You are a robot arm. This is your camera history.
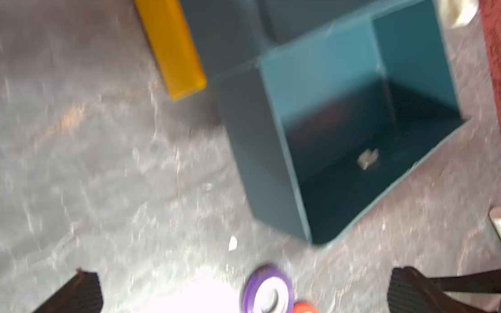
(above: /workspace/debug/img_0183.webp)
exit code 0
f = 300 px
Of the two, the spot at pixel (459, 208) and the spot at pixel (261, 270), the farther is the spot at pixel (459, 208).
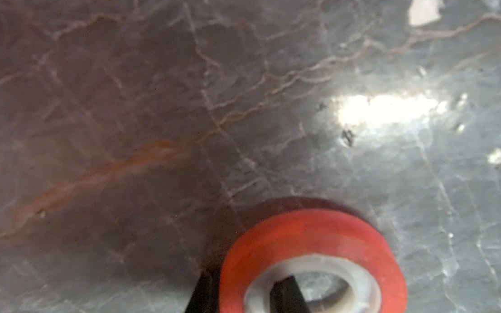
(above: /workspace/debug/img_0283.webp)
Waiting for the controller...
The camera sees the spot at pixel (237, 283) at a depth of 92 millimetres.
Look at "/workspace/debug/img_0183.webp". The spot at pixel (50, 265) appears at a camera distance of 220 millimetres.
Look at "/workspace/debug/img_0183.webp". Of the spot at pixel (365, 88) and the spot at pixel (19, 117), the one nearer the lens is the spot at pixel (19, 117).
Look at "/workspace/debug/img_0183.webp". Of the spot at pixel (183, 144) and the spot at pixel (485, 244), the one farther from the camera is the spot at pixel (485, 244).
